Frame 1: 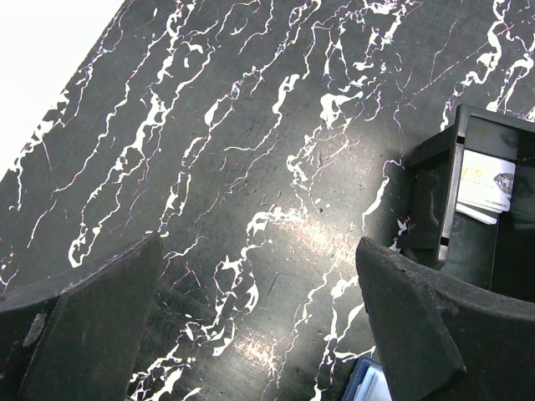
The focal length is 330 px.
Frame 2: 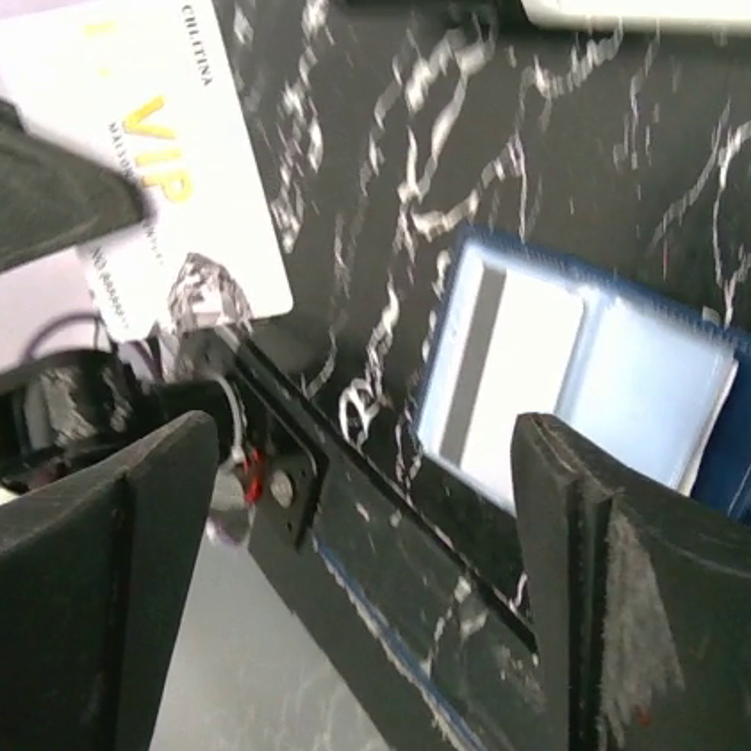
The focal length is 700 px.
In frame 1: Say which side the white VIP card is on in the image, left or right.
right
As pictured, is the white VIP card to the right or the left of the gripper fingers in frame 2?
left
